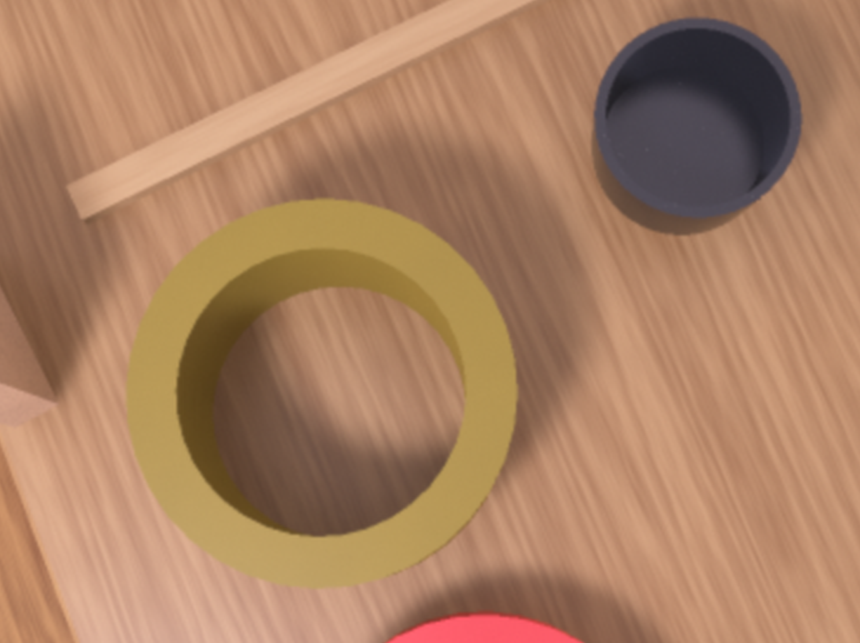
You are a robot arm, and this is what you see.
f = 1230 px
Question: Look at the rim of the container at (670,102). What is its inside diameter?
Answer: ~0.05 m

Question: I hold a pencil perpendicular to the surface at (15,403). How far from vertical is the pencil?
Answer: ~90 degrees

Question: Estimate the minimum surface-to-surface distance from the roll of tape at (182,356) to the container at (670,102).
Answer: ~0.05 m

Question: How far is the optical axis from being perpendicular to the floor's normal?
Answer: ~79 degrees

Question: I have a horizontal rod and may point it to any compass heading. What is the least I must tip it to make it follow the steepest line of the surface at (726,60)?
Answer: ~85 degrees

